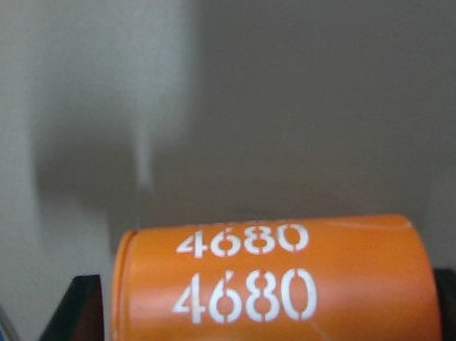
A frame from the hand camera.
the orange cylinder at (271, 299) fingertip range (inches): 1.4
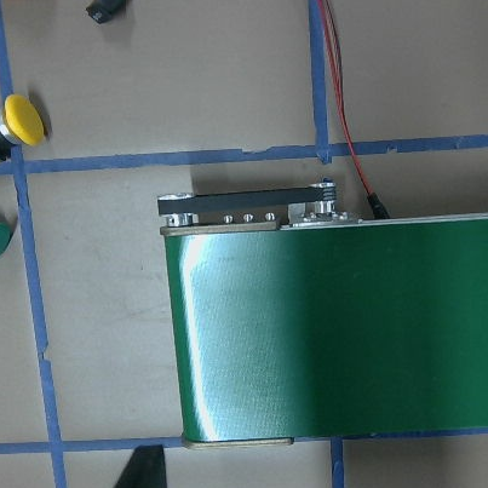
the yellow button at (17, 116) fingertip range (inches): 14.2
